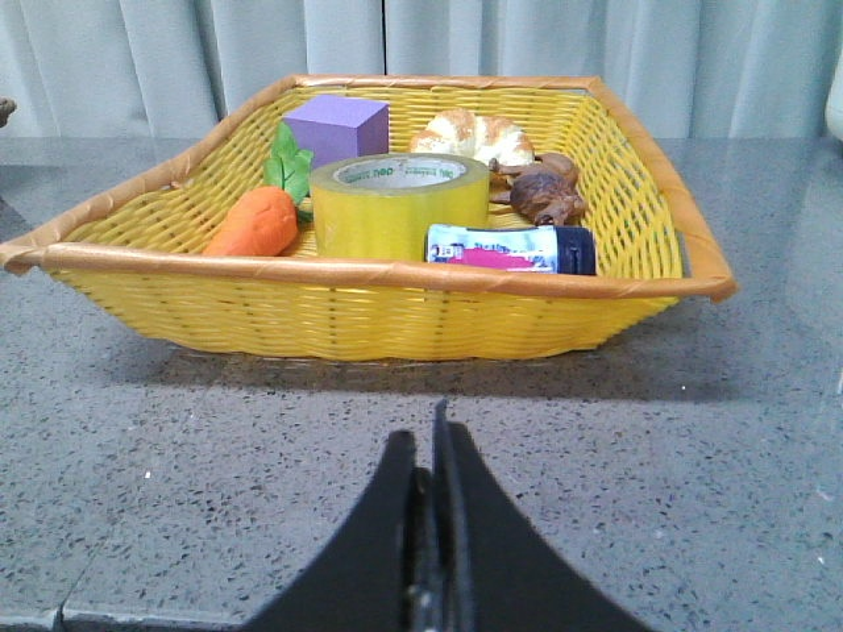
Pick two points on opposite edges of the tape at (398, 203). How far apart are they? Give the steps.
Actual size ≈ 10.2 cm
Opposite edges: (314, 204), (488, 209)
Size in pixels = √((488 - 314)² + (209 - 204)²) = 174 px
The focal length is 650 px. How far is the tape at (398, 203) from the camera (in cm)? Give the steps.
Distance from the camera = focal length · actual size / size in pixels = 650 · 10.2 / 174 = 38.1 cm
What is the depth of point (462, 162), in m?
0.415
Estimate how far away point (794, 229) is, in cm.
45.5
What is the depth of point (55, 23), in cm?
72.3
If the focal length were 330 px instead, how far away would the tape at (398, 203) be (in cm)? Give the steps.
Distance from the camera = focal length · actual size / size in pixels = 330 · 10.2 / 174 = 19.3 cm
